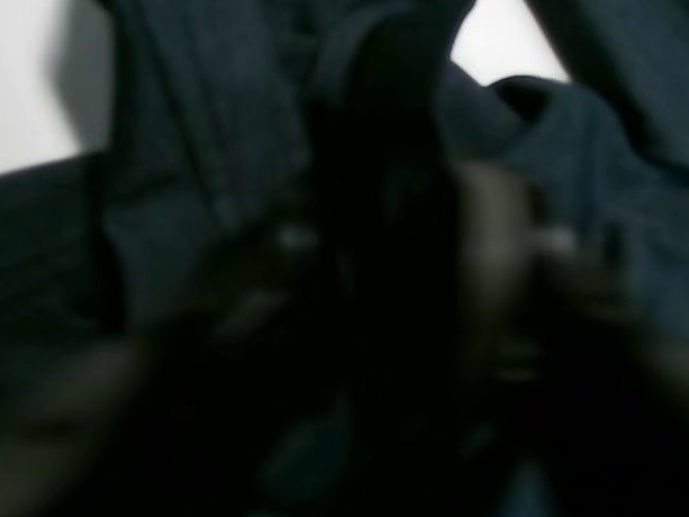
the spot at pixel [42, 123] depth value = 11 centimetres
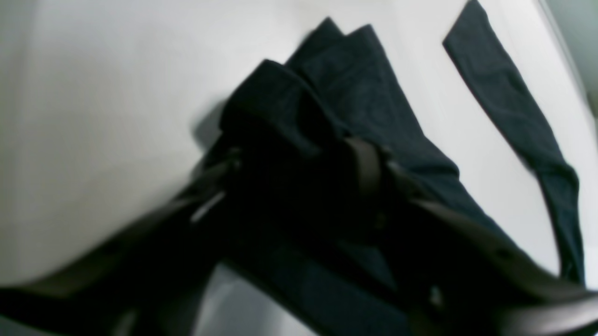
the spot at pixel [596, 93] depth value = 48 centimetres
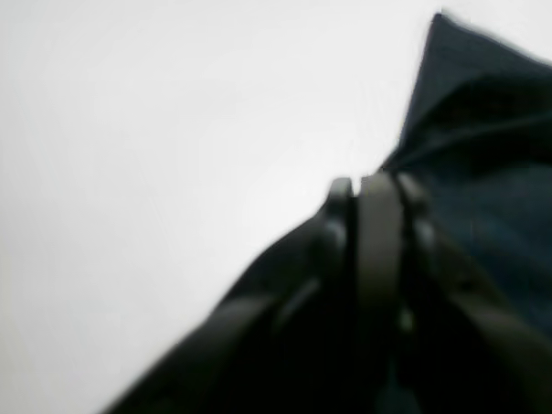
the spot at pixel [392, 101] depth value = 19 centimetres
